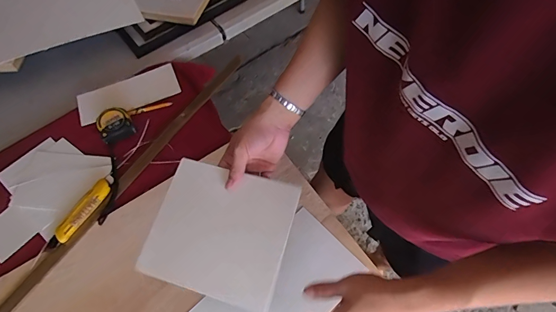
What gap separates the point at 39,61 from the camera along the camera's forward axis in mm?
815

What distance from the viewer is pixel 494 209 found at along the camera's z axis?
0.308m

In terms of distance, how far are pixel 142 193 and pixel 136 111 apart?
196 mm

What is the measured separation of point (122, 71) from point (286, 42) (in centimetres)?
115.8

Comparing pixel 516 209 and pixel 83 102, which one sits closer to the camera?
pixel 516 209

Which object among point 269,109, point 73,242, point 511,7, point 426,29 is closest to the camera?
point 511,7

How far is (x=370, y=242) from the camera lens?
4.470 ft

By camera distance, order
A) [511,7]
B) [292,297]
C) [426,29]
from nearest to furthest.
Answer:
[511,7] < [426,29] < [292,297]

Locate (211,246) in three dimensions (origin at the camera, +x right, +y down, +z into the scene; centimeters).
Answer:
(-9.6, 13.0, 51.6)

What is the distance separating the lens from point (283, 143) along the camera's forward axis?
0.542 metres

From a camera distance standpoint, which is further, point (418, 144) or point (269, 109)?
point (269, 109)

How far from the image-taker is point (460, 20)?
0.238 m

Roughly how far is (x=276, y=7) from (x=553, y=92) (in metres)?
0.889

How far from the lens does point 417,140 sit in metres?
0.358

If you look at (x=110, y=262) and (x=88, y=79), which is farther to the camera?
(x=88, y=79)

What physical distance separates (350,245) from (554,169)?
402 mm

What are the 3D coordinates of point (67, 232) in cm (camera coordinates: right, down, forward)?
(-37.4, 13.7, 64.3)

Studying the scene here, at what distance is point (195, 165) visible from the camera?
1.825ft

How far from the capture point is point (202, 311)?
22.76 inches

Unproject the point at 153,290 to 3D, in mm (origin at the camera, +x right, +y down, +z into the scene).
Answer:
(-207, 223, 600)

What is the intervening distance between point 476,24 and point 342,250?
45.2 cm

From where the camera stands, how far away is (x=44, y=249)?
0.637m

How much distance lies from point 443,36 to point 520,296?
261 millimetres
